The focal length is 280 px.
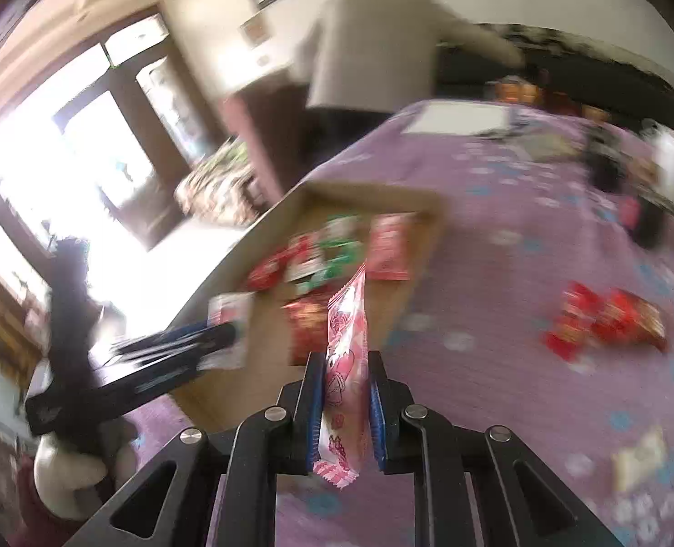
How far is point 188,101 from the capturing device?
2408 mm

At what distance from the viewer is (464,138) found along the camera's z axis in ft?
1.354

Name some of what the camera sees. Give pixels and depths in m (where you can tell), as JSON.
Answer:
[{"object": "box", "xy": [430, 228]}, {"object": "pink packet", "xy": [345, 361], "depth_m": 0.110}, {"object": "purple tablecloth", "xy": [516, 256], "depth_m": 0.227}]

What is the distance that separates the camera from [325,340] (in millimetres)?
220

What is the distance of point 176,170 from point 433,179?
3.131 meters

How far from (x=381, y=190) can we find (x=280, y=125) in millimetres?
1176

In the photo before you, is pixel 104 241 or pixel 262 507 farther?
pixel 104 241

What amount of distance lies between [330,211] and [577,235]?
0.302 metres

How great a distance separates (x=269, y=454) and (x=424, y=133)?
0.537 m

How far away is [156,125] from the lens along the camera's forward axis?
2.224 meters

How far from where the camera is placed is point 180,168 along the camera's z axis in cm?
263.3

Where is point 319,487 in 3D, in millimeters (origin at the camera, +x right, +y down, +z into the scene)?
(-13, 149, 153)

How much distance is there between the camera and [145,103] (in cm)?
202.3

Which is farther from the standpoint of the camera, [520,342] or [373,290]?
[373,290]

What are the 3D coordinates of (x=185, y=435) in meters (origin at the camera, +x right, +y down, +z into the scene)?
(-0.044, 0.046, 0.063)

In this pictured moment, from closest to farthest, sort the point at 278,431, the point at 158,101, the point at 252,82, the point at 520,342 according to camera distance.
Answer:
1. the point at 278,431
2. the point at 520,342
3. the point at 252,82
4. the point at 158,101

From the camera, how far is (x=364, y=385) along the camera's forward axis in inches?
4.02

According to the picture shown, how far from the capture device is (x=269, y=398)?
0.697ft
